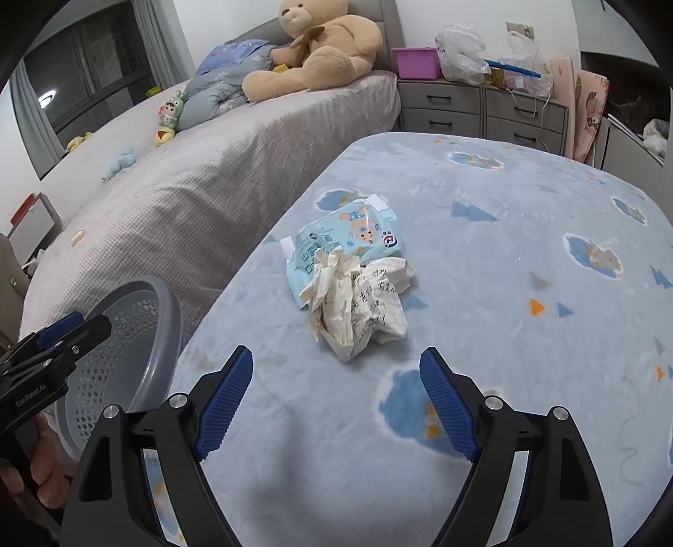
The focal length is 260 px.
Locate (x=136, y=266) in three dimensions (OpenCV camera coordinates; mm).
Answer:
(-355, -28, 355)

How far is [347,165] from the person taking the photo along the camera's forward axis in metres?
0.367

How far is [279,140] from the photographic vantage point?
57.5 cm

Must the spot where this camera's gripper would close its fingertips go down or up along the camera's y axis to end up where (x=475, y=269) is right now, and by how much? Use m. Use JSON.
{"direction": "up", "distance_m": 0.047}

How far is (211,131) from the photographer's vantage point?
0.626 meters

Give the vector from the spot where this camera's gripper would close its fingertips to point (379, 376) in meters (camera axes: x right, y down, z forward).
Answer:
(0.026, 0.025, 0.029)

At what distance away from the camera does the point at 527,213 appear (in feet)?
0.743

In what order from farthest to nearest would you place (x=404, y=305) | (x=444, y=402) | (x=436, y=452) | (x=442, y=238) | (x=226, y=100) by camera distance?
(x=226, y=100) > (x=442, y=238) > (x=404, y=305) > (x=436, y=452) > (x=444, y=402)

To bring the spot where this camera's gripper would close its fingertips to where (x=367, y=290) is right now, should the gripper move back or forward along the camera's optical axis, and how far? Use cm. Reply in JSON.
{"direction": "forward", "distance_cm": 2.8}

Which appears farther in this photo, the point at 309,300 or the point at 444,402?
the point at 309,300

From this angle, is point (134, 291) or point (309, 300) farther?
point (134, 291)

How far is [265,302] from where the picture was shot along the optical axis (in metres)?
0.220

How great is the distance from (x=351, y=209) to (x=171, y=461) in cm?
21.5

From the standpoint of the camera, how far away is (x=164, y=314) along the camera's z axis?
0.213m

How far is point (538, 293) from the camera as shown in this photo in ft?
0.540

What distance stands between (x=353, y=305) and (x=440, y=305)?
72mm

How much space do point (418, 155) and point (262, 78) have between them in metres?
1.005

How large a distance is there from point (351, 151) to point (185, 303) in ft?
1.402

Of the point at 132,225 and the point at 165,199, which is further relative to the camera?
the point at 165,199

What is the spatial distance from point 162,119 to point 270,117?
1.348m

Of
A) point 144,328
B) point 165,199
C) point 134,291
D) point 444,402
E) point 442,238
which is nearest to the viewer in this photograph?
point 444,402

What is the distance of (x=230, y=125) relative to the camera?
56.7 cm

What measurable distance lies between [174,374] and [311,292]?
15.0 cm

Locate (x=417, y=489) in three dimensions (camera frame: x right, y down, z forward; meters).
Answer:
(0.045, 0.117, 0.105)

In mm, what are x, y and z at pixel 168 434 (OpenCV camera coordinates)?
(-49, 45, 54)

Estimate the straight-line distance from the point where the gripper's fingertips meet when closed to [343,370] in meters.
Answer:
0.043

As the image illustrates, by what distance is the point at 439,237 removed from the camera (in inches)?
8.98
